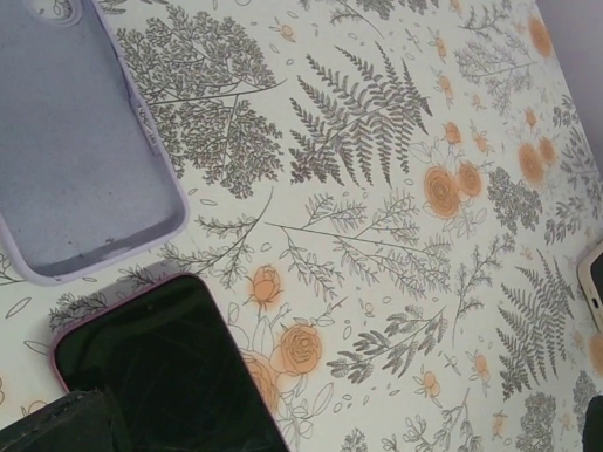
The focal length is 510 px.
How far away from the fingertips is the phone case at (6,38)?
Approx. 8.7 inches
